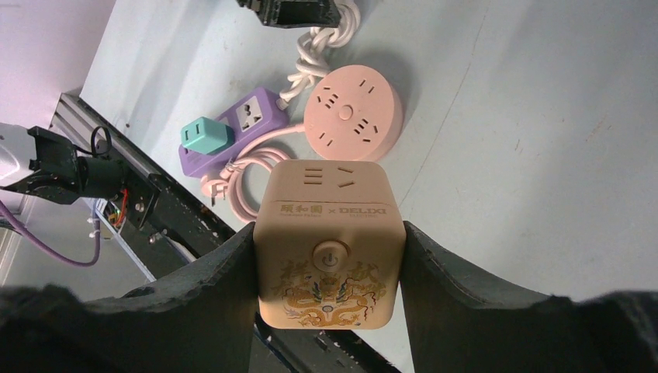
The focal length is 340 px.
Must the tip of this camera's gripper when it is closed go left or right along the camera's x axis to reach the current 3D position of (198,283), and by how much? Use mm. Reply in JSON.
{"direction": "left", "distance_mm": 32}

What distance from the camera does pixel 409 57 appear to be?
13.37 inches

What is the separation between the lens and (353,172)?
149 millimetres

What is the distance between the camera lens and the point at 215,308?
0.274 feet

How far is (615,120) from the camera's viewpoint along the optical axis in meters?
0.254

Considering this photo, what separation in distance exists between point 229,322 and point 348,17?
34.4cm

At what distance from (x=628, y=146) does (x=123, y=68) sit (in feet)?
2.330

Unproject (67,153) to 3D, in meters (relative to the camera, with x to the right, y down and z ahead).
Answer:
(-0.364, -0.046, 0.454)

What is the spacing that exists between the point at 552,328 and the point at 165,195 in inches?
20.89

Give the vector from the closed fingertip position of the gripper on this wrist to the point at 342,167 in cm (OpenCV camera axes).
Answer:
(0.6, -2.7, 0.4)

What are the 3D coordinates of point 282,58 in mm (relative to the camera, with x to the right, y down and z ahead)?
(-63, -161, 418)

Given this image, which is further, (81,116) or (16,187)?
(81,116)

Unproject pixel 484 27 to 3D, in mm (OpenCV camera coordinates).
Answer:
(142, -148, 307)

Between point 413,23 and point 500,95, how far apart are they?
117mm

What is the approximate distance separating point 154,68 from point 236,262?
0.563 metres

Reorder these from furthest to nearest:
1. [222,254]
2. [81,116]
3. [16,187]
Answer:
1. [81,116]
2. [16,187]
3. [222,254]

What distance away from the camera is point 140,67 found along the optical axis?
567mm

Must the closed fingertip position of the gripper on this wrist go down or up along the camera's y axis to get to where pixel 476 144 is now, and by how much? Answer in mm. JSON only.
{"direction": "up", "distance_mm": 56}

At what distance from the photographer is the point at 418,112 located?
329mm

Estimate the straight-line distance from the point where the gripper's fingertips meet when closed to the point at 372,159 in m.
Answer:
0.195

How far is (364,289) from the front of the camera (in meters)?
0.127

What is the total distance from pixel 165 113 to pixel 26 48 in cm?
35.5

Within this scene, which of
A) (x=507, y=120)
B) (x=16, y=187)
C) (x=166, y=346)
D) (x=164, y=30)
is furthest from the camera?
(x=164, y=30)

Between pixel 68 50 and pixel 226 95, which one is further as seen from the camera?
pixel 68 50

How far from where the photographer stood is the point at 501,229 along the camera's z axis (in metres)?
0.284

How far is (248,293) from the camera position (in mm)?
114

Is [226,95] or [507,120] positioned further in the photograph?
[226,95]
